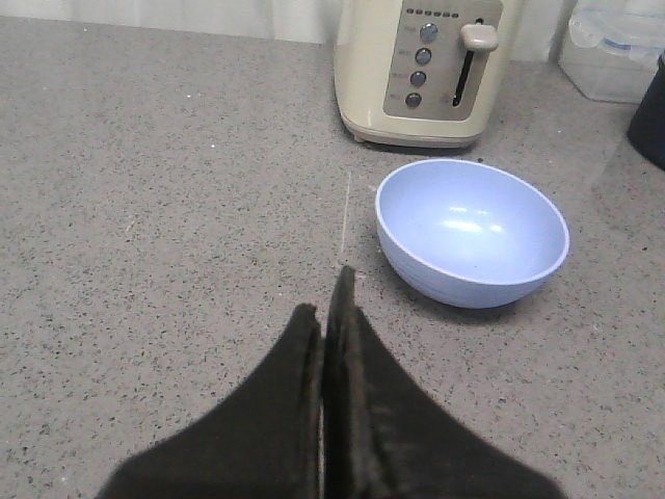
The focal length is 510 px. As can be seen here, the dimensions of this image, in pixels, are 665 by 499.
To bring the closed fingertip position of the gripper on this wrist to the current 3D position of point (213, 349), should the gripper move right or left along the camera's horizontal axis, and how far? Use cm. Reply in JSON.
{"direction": "left", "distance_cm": 7.4}

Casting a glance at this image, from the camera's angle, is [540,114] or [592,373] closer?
[592,373]

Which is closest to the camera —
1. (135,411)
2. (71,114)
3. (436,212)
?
(135,411)

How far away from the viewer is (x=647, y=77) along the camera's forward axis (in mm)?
608

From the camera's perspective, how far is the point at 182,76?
1.925 ft

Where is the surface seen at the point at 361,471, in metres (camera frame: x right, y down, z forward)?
(0.003, 0.029, 0.061)

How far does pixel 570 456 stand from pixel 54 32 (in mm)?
697

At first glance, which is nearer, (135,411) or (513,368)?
(135,411)

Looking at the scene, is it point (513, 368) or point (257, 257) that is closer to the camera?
point (513, 368)

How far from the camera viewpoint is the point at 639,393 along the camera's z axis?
0.32 meters

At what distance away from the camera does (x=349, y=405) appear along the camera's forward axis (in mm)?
78

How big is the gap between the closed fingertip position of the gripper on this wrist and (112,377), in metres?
0.23

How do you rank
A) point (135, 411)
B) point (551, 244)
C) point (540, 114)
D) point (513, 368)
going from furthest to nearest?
point (540, 114) → point (551, 244) → point (513, 368) → point (135, 411)

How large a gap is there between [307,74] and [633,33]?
1.280ft

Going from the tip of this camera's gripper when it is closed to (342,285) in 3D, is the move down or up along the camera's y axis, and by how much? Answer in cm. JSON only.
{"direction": "up", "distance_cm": 1.9}

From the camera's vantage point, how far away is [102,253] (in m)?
0.37

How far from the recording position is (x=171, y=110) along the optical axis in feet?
1.73

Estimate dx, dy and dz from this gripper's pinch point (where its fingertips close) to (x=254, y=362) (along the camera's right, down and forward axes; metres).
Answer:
(-0.048, 0.049, 0.198)

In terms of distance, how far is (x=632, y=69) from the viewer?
0.61 metres

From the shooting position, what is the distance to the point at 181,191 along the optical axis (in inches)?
17.00

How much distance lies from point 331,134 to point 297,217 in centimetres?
13.7

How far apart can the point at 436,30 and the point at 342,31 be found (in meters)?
0.14

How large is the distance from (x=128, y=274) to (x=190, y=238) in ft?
0.17

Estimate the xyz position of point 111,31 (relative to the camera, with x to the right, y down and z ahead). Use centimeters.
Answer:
(-28.1, -25.0, 65.8)

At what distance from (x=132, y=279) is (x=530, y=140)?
42.1cm

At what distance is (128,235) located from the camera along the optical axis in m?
0.39

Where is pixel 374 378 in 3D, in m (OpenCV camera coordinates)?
(0.007, 0.024, 0.082)
